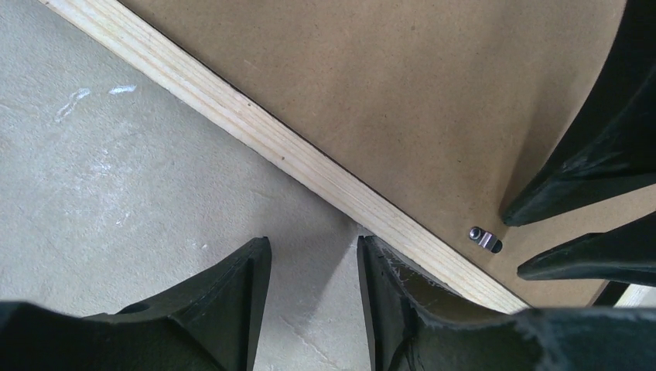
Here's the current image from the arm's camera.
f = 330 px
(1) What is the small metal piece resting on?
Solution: The brown panel
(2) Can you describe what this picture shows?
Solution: A flat brown panel edged with a pale wooden strip runs diagonally across the view, with a plain grey surface beside it. A small, shiny metal piece lies near the right side. Black gripper fingers reach in from the right and the bottom.
(3) How far is the surface at (60, 103) away from the surface at (569, 175)? Give it in millimetres. Tell me briefly.
Solution: It's about 190 mm.
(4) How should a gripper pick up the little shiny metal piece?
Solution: Close the fingertips gently on its opposite sides and lift it straight up.
